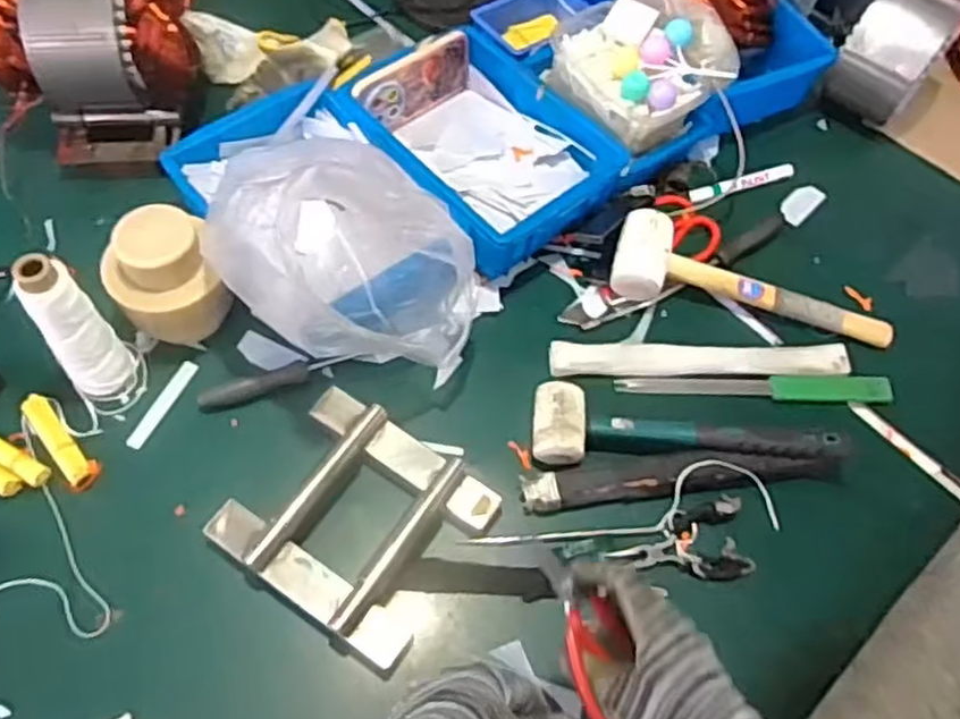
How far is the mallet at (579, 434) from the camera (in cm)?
72.6
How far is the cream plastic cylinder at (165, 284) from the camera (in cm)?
73.7
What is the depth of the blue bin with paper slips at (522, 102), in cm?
86.9
